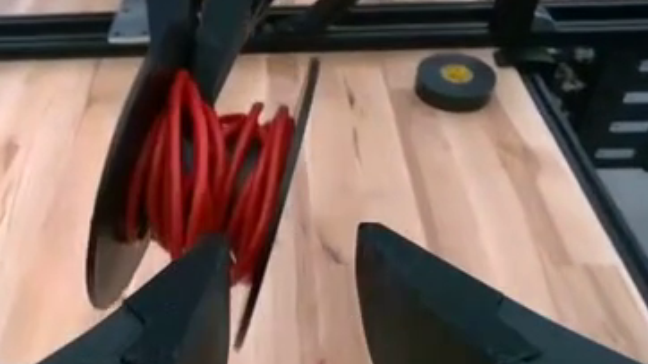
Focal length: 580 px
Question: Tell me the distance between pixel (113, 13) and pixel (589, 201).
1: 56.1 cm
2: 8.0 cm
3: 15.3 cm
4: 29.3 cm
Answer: 1

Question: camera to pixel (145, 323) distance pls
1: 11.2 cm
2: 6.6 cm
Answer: 2

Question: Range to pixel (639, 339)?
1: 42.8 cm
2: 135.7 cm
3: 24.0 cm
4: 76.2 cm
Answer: 1

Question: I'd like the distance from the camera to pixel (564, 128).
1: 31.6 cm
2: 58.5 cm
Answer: 2

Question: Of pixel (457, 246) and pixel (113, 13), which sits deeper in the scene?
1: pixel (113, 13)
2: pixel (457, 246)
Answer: 1

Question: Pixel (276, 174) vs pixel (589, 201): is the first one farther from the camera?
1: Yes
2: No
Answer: 2

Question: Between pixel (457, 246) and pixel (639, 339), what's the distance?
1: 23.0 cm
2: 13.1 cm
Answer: 2

